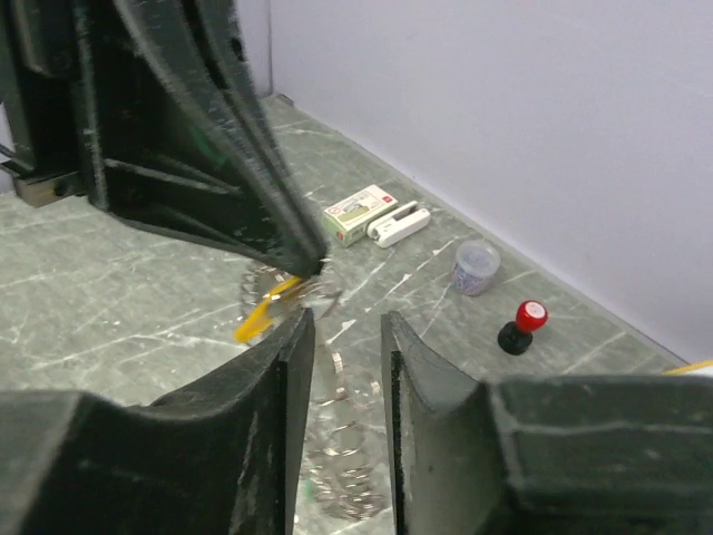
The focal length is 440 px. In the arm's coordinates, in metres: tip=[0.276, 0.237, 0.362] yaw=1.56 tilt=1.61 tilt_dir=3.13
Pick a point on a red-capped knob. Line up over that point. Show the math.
Red-capped knob: at (530, 318)
Spot straight below the gripper: (318, 528)
Gap right in the image ~ 0.236 m
Gap up in the image ~ 0.212 m
Image right, in the arm's axes = (cos(yaw), sin(yaw)) = (cos(1.56), sin(1.56)) = (0.011, 1.000)
Image up, in the arm's axes = (-sin(yaw), cos(yaw)) = (-1.000, 0.011)
Move = gap right * image right + gap up * image up = 0.236 * (0.011, 1.000) + 0.212 * (-1.000, 0.011) = (-0.209, 0.238) m
Goal = tip + move = (0.276, 0.237) + (-0.209, 0.238) = (0.067, 0.475) m
Distance to move = sqrt((-0.209)**2 + 0.238**2) = 0.317 m
Lined up before moving (within 0.02 m)? 0.317 >= 0.02, so no
